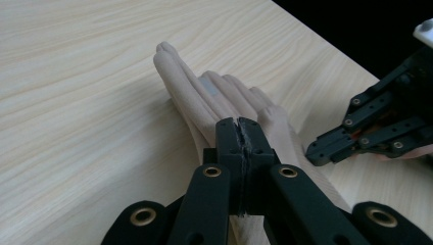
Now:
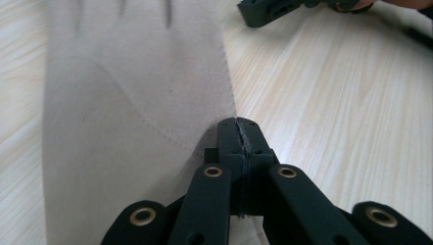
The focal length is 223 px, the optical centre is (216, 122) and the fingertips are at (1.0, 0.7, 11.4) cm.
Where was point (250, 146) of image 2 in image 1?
[351, 211]
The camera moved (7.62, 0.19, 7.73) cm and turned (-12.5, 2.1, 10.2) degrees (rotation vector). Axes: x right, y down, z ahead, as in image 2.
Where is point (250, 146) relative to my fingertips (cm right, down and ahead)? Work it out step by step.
Match in image 1: (351, 211)
Lens distortion: small
Corrected for the turn = (351, 211) rotated by (12.5, -2.1, -10.2) degrees = (342, 135)
Disparity in x = 342 - 250 = 92 px
Pixels from centre = 342 - 216 = 126 px
Depth = (focal length * move right - pixels from centre * move ahead) / disparity = (223 * 7.62 - 126 * 7.73) / 92 = (1699.26 - 973.98) / 92 = 725.28 / 92 = 7.9 cm
Right of the camera = (x - centre x) * depth / focal length = (250 - 216) * 7.9 / 223 = 1.2 cm
Down from the camera = (y - centre y) * depth / focal length = (146 - 122) * 7.9 / 223 = 0.9 cm
Offset = (right, down, depth) - fingertips = (1.2, 0.9, 7.9) - (1.0, 0.7, 11.4) = (0.2, 0.2, -3.5) cm
Between the fingers? maybe
